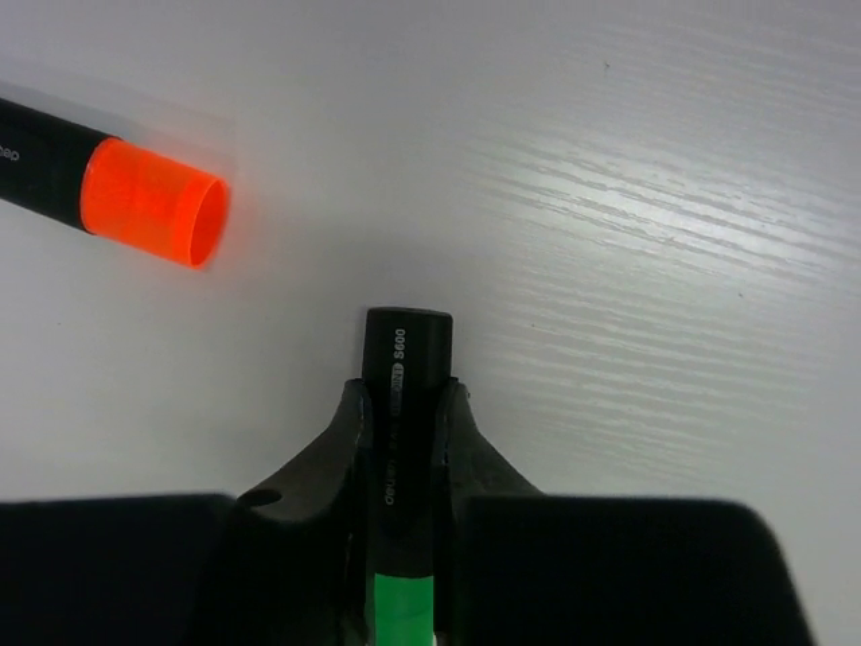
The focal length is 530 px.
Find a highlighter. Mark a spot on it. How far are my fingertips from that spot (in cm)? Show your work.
Where the fingertips would meet: pixel (414, 395), depth ≈ 14.9 cm
Highlighter: pixel (73, 174), depth ≈ 14.3 cm
Ahead = object depth - fingertip depth = 14.3 - 14.9 = -0.6 cm
Right of the fingertips ≈ -9.2 cm
Down from the fingertips ≈ -6.1 cm
Straight-line distance = √(ahead² + right² + down²) = √((-0.6)² + (-9.2)² + (-6.1)²) = 11.1 cm
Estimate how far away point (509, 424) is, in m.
0.158
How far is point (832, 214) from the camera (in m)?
0.143
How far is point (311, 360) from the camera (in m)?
0.161
